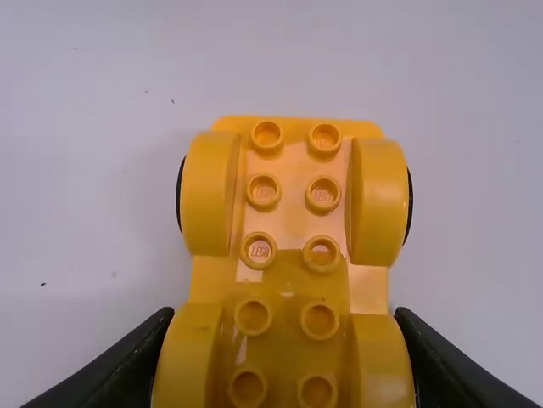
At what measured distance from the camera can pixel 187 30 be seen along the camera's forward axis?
0.13 meters

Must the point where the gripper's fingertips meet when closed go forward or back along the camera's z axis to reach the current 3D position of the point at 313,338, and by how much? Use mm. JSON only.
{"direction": "back", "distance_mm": 18}

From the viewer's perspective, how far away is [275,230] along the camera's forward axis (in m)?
0.09

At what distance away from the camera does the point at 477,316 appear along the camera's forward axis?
0.327 ft

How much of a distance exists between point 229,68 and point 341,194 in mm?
69

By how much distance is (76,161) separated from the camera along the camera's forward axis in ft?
0.38

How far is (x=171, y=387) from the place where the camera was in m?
0.07

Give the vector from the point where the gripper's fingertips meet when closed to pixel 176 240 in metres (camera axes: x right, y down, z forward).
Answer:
(-0.034, -0.024, 0.013)

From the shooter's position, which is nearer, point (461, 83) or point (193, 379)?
point (193, 379)

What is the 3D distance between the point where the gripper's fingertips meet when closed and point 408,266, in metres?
0.04

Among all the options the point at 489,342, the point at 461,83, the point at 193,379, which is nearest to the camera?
the point at 193,379

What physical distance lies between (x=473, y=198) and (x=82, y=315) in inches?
5.14

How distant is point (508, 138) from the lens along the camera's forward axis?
0.11m

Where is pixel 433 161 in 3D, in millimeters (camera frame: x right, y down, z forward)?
(53, -16, 113)

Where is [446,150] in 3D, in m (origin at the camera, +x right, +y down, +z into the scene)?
(0.058, -0.019, 0.113)

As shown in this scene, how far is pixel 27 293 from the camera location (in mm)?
104

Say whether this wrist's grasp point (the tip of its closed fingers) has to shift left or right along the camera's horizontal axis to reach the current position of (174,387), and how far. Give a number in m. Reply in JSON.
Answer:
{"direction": "left", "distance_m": 0.022}

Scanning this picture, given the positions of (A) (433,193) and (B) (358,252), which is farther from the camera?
(A) (433,193)

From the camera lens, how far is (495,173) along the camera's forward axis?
0.11 m

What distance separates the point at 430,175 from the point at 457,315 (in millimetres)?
45

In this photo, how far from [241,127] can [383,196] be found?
0.04 m

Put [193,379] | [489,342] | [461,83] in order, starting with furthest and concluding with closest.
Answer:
1. [461,83]
2. [489,342]
3. [193,379]

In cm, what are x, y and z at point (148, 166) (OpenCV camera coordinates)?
(-4.5, -1.4, 11.4)

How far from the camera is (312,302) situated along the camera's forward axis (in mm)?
79

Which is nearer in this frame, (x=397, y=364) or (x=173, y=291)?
(x=397, y=364)

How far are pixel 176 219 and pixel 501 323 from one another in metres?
0.11
